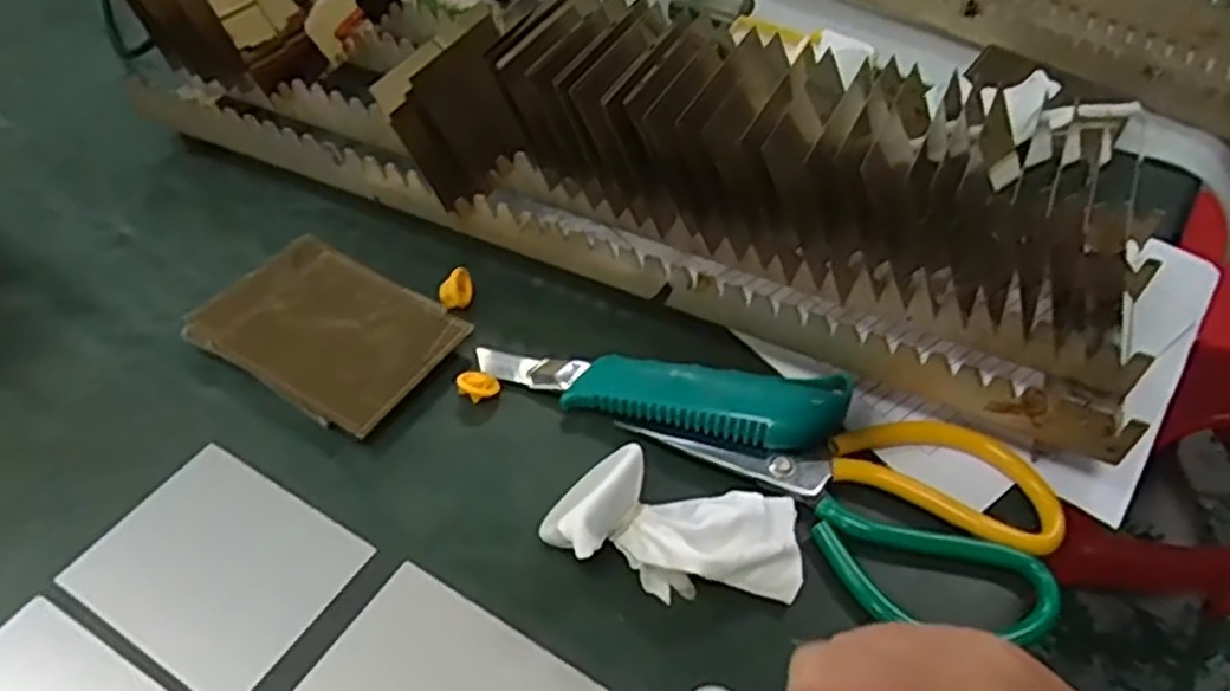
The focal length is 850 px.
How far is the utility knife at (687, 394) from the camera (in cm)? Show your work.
Edges: (480, 370), (849, 403)
Actual size parallel to the image plane ≈ 17.5 cm
Size in pixels = √((849 − 480)² + (403 − 370)²) = 370 px
Depth = focal length × actual size ÷ size in pixels = 850 × 17.5 ÷ 370 = 40.2 cm
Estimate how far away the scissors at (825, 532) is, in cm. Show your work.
Edges: (615, 423), (1049, 630)
Actual size parallel to the image plane ≈ 20.8 cm
Size in pixels = √((1049 − 615)² + (630 − 423)²) = 481 px
Depth = focal length × actual size ÷ size in pixels = 850 × 20.8 ÷ 481 = 36.8 cm
